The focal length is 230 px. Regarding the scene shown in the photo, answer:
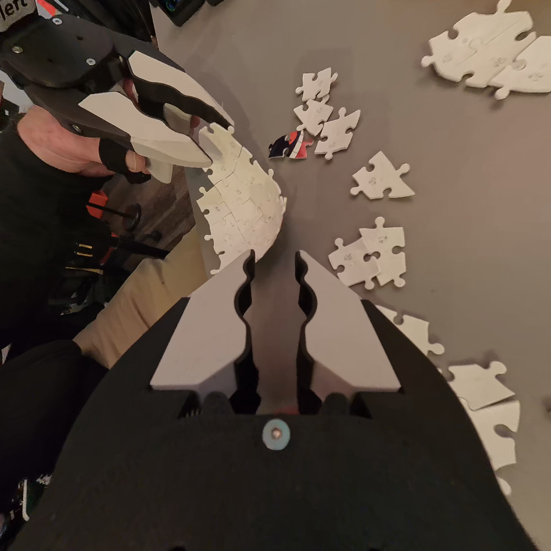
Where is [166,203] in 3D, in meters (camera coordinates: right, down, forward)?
(-0.772, -0.508, 1.634)

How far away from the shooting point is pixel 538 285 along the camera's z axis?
108mm

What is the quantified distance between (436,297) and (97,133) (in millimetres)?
249

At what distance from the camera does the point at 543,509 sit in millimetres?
97

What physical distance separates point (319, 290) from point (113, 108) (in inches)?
7.89

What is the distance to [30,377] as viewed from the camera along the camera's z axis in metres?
0.235

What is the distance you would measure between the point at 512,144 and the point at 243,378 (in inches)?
6.93

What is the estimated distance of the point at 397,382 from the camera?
0.064 meters

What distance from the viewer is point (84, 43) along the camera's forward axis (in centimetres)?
17.4

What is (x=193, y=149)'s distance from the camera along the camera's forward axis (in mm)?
180

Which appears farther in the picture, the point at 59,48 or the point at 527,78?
the point at 59,48

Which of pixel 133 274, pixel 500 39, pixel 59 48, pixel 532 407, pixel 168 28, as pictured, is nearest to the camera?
pixel 532 407

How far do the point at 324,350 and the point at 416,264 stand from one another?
3.88 inches

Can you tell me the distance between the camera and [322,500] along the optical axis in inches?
1.61

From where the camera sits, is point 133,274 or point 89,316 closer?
point 133,274

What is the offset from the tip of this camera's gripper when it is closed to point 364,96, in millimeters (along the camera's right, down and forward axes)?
(66, -119, 21)

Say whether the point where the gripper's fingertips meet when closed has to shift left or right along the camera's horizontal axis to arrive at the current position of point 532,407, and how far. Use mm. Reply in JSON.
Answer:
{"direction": "right", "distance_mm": 114}

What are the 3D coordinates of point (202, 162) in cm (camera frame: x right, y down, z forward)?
(-5.9, -9.0, 18.5)

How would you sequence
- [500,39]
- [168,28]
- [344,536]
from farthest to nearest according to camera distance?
[168,28], [500,39], [344,536]

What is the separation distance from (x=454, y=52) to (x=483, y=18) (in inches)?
0.69

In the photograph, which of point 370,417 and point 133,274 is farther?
point 133,274

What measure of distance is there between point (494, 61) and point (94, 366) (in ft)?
1.483

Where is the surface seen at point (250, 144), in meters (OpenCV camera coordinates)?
(-0.025, -0.133, 0.235)

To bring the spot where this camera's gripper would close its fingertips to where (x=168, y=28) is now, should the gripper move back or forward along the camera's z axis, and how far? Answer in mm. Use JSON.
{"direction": "forward", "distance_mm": 278}

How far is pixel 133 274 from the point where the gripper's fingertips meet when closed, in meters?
0.295

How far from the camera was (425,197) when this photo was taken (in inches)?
5.52

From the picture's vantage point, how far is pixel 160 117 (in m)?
0.223
